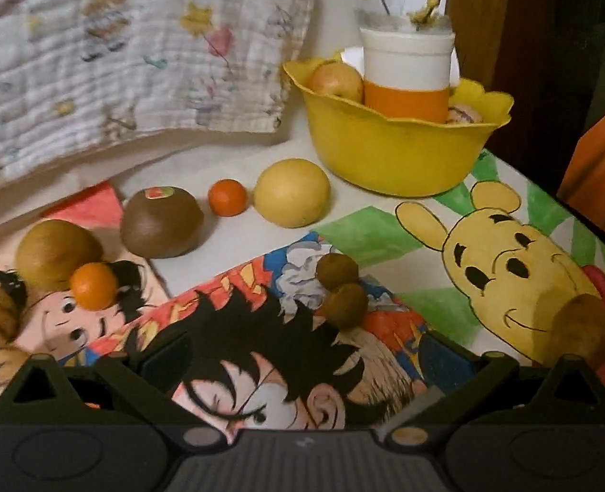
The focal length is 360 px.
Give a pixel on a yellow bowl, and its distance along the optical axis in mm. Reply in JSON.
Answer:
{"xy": [398, 151], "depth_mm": 264}

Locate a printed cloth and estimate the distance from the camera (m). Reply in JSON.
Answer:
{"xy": [111, 36], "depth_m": 0.206}

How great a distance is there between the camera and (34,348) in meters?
0.190

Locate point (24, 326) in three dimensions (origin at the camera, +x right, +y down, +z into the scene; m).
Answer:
(-0.214, 0.061, 0.203)

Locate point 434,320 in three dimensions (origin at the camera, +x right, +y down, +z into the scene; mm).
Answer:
(89, 51, 224)

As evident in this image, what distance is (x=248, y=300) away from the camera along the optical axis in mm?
234

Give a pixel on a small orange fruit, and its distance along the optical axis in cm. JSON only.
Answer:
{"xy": [227, 197], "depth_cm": 29.2}

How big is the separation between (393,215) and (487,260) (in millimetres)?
94

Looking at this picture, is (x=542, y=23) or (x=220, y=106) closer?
(x=220, y=106)

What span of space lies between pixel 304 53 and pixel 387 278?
0.252m

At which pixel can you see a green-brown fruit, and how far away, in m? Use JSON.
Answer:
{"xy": [57, 253], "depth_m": 0.209}

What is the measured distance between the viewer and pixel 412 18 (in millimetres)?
229

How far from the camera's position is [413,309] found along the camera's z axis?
0.231m

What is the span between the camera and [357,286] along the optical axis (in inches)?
8.71

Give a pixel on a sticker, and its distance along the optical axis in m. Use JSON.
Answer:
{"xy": [159, 193], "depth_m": 0.245}

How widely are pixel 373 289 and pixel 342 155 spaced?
0.414 ft

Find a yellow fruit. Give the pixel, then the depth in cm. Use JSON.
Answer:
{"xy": [292, 192], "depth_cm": 26.7}

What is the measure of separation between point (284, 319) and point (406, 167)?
159mm

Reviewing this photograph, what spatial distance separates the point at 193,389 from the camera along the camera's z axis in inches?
7.24

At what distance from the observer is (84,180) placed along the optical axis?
270mm

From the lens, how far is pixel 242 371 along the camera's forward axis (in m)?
0.195

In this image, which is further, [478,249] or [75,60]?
[478,249]

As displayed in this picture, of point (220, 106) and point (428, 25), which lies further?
point (220, 106)
